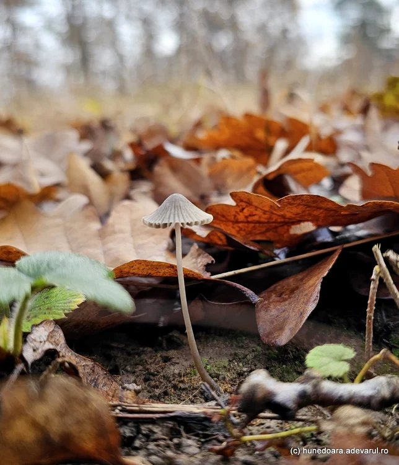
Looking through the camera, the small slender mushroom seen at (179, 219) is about 18.3 centimeters away.
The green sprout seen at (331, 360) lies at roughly 16.4 centimeters from the camera.
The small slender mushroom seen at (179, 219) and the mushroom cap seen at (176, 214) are 0.2 centimeters apart.
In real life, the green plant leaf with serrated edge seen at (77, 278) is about 2.7 centimeters long.
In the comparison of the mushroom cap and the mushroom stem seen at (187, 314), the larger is the mushroom stem.
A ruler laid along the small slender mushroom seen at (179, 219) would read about 5.6 centimeters.
